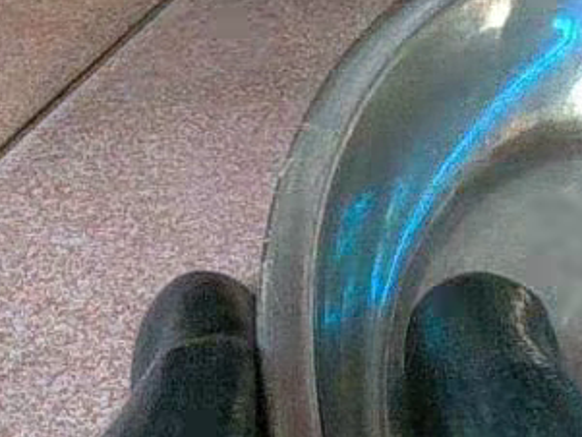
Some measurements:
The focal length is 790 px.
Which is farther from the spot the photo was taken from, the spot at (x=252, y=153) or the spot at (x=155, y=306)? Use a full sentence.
Of the spot at (x=252, y=153) and the spot at (x=155, y=306), the more distant from the viewpoint is the spot at (x=252, y=153).

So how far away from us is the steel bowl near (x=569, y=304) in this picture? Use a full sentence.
The steel bowl near (x=569, y=304) appears at a camera distance of 0.129 m.

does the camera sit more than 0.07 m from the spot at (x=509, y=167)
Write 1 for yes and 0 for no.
1

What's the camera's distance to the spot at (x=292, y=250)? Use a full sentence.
The distance from the camera to the spot at (x=292, y=250) is 0.095 m.

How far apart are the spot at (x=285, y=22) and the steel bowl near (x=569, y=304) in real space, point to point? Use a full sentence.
The spot at (x=285, y=22) and the steel bowl near (x=569, y=304) are 0.077 m apart.

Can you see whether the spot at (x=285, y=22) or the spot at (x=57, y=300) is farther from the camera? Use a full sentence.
Between the spot at (x=57, y=300) and the spot at (x=285, y=22), the one that lies farther from the camera is the spot at (x=285, y=22).

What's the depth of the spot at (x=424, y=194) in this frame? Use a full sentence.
The estimated depth of the spot at (x=424, y=194) from the camera is 0.124 m.

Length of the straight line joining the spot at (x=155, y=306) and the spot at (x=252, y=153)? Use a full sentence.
In the real scene, the spot at (x=155, y=306) and the spot at (x=252, y=153) are separated by 0.047 m, point to point.

